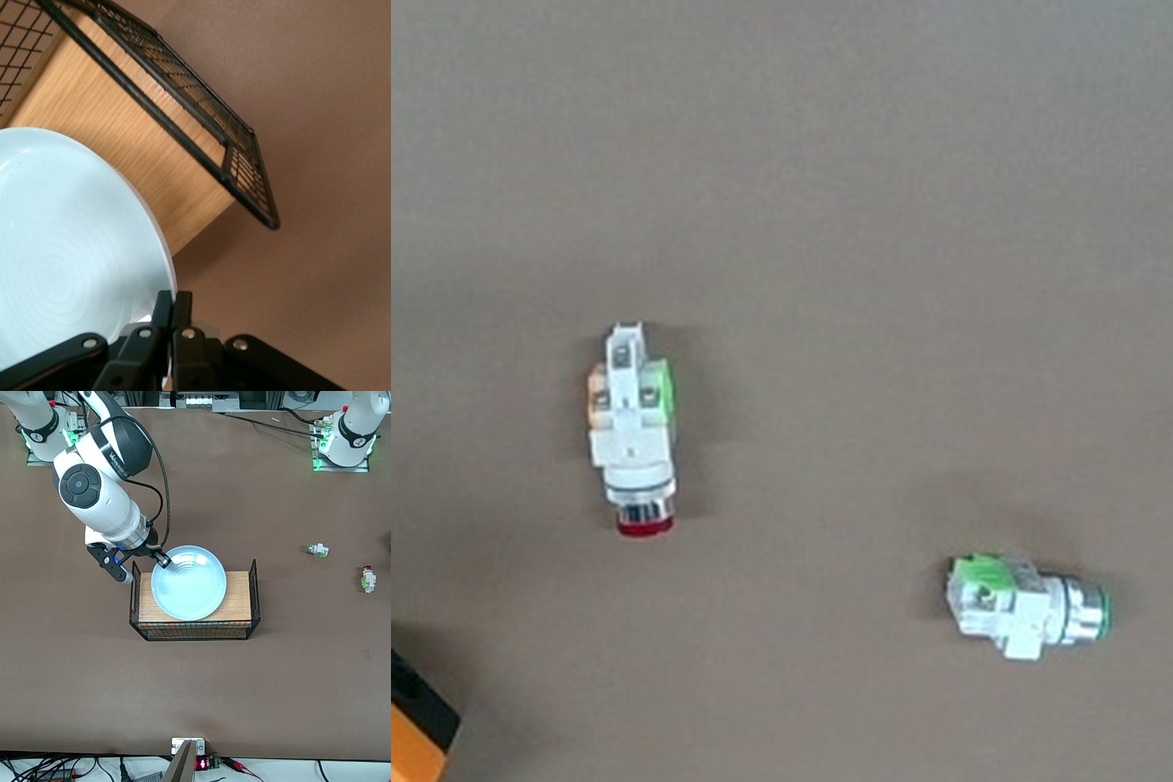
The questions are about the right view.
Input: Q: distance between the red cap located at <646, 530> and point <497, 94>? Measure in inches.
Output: Approximately 7.1 inches.
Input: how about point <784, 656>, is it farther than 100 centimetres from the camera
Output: nope
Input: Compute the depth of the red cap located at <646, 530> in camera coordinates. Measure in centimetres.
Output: Looks like 48.5 centimetres.
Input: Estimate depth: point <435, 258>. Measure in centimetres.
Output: About 47.9 centimetres from the camera.
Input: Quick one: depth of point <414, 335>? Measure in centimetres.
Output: Roughly 48.7 centimetres.
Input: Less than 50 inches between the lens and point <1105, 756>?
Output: yep
